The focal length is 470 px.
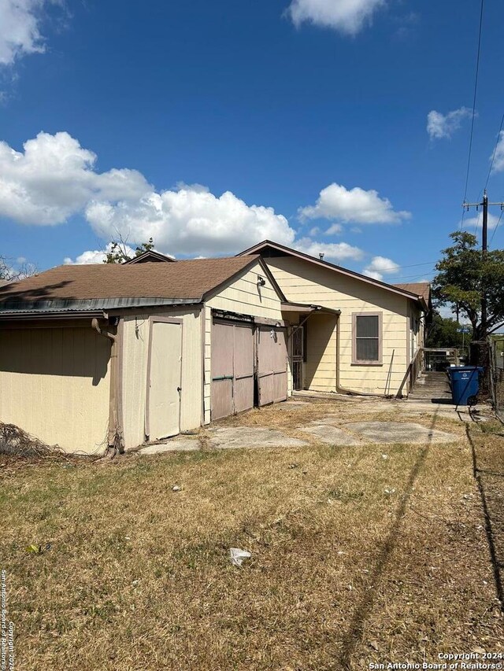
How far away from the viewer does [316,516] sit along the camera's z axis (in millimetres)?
4637

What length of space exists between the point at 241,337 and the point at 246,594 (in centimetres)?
800

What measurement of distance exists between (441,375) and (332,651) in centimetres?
2258

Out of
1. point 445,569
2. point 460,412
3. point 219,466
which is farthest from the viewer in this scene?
point 460,412

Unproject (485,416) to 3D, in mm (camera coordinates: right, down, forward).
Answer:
(5247, 1823, 10508)

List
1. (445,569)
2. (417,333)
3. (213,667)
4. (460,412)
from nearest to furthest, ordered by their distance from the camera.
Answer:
(213,667) < (445,569) < (460,412) < (417,333)

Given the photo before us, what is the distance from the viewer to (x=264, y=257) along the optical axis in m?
16.5

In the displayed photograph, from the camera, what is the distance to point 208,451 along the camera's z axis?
7.21 meters

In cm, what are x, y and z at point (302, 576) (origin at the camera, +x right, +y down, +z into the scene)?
(38, 181, 351)

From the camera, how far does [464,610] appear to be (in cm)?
307

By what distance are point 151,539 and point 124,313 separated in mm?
3634

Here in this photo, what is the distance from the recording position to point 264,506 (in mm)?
4883

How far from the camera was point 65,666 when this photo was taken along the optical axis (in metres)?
2.57

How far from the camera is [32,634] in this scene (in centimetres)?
284

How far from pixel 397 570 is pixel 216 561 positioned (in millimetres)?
1401

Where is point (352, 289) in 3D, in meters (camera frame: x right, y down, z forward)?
(3.20, -1.48, 14.92)

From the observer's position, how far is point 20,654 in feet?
8.77

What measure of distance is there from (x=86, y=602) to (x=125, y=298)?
5806 millimetres

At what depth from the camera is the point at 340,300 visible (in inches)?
594

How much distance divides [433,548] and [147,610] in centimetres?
238

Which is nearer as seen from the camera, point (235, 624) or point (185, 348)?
point (235, 624)

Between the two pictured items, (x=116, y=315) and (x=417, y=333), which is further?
(x=417, y=333)
